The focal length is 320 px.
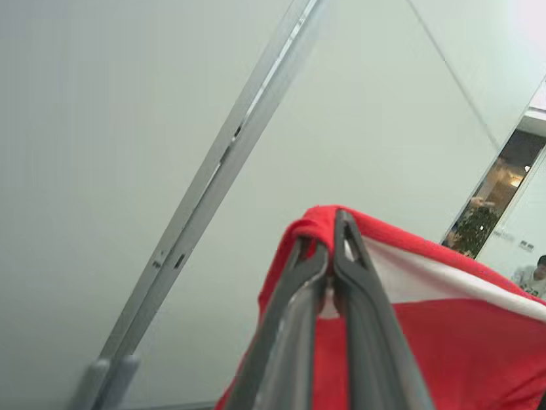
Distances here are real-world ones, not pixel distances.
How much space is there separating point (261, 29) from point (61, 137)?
30.9cm

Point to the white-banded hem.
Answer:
[443,275]

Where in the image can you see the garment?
(469, 364)

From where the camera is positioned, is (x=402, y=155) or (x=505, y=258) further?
(x=505, y=258)

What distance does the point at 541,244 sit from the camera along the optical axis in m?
1.97

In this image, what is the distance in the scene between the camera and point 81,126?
436 mm

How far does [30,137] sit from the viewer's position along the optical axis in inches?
16.21

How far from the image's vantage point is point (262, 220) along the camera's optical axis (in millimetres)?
622

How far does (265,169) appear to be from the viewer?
0.57m

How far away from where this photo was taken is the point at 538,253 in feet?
6.45

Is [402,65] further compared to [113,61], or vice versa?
[402,65]

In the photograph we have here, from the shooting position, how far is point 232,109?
508 mm

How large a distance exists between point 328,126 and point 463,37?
1.260 feet

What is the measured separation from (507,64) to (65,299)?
109.1cm

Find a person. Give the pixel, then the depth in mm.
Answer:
(539, 275), 1900 mm

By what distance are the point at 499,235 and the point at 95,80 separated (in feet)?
8.69

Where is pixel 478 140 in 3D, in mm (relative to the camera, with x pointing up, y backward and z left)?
(185, -831, -587)

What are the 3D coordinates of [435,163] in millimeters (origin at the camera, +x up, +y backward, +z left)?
(108, -782, -425)

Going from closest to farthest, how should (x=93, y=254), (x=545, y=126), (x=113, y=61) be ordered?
1. (x=113, y=61)
2. (x=93, y=254)
3. (x=545, y=126)

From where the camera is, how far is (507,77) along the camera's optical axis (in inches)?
30.03
